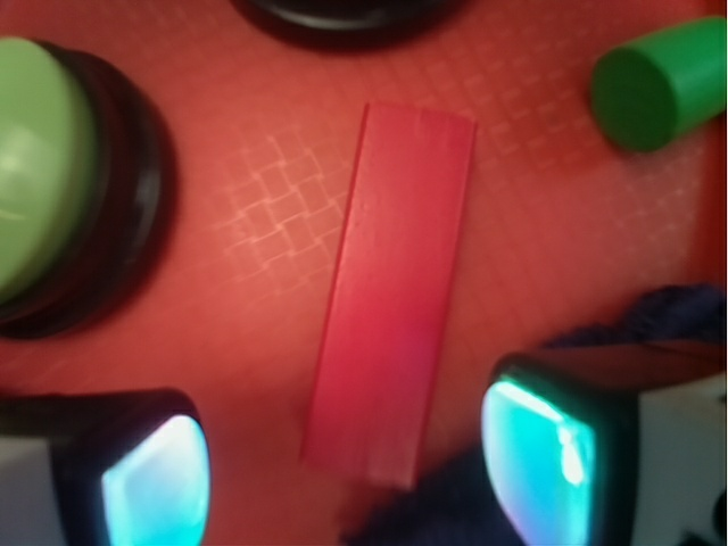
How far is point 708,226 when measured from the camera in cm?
10.4

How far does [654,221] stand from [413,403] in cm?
9.0

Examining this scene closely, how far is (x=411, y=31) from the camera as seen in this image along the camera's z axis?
110 millimetres

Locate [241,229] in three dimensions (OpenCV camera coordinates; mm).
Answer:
(-30, -14, 108)

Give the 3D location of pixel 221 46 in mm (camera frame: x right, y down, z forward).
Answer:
(-38, -72, 112)

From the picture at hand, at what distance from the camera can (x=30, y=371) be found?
0.11m

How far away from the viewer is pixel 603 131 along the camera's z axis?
107mm

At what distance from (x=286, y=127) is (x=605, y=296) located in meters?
0.10

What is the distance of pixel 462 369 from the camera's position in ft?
0.34

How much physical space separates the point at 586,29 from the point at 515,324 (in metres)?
0.10

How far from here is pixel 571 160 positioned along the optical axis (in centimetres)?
10.7

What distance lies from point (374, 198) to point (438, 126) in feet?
0.08

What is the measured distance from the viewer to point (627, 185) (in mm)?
106

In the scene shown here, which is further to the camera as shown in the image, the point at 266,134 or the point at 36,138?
the point at 266,134

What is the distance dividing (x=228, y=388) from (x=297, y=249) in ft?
0.14

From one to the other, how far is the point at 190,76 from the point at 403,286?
3.57 inches

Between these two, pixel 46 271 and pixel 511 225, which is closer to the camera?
pixel 46 271

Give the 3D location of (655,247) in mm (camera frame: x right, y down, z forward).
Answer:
(92, -9, 104)

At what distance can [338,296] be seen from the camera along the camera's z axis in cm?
9.4

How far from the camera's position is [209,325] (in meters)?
0.11
